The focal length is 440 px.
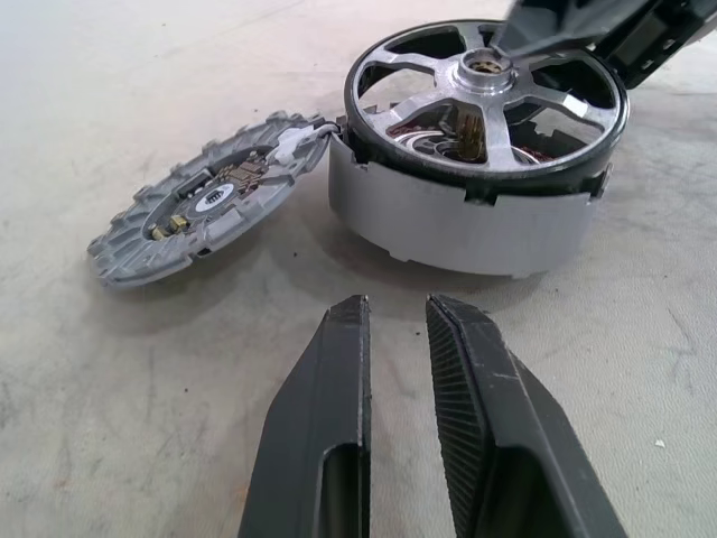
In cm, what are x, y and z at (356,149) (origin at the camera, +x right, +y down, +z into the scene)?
(-0.1, -3.4, 12.2)

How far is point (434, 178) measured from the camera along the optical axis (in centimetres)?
11.1

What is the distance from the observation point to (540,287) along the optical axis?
0.139 meters

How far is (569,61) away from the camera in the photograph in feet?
0.425

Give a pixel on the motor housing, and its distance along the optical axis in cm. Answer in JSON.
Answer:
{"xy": [449, 220], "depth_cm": 11.5}

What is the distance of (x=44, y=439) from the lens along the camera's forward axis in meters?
0.115

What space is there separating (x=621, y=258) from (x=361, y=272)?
0.086 m

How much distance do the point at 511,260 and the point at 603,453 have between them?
53 millimetres

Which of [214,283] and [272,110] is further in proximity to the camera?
[272,110]

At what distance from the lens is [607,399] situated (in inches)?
4.57

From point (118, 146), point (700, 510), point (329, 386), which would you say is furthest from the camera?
point (118, 146)

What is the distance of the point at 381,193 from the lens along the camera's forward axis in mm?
120

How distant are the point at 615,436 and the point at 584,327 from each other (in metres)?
0.031

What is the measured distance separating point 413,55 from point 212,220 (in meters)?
0.078

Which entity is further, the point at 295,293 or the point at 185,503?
the point at 295,293

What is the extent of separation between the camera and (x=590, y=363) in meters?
0.123

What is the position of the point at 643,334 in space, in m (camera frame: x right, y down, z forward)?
(0.082, 0.018, 0.128)

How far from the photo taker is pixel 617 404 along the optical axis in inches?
4.54
